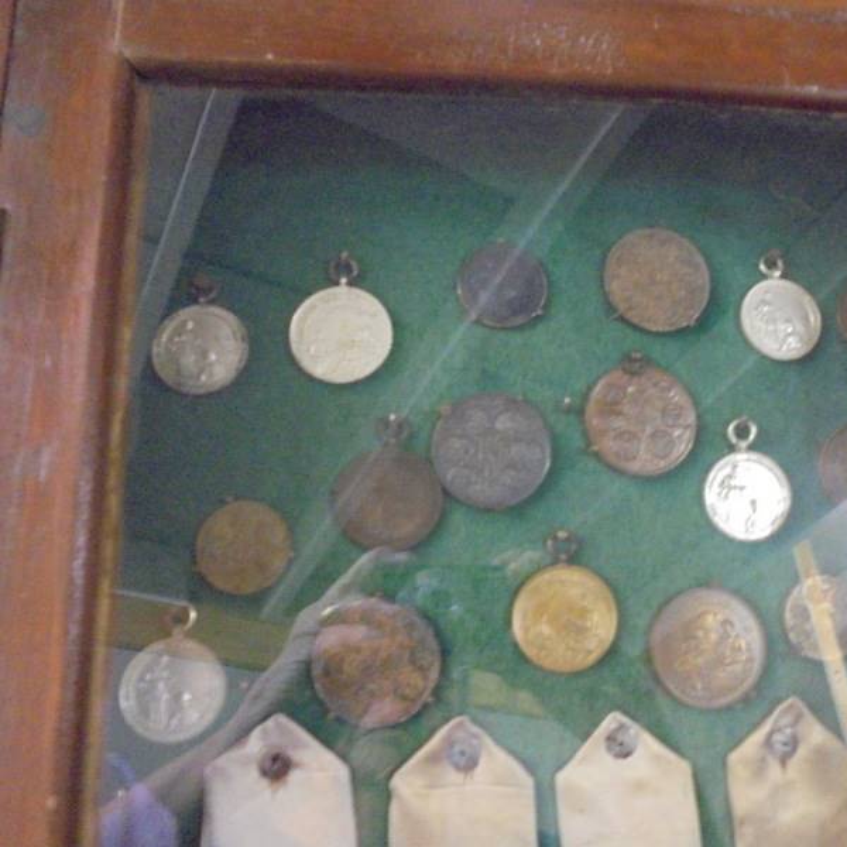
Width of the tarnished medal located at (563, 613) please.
37 millimeters

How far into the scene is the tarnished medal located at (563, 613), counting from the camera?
686 millimeters

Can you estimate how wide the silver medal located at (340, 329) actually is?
35 millimeters

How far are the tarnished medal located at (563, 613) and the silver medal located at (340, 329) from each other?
124 millimeters

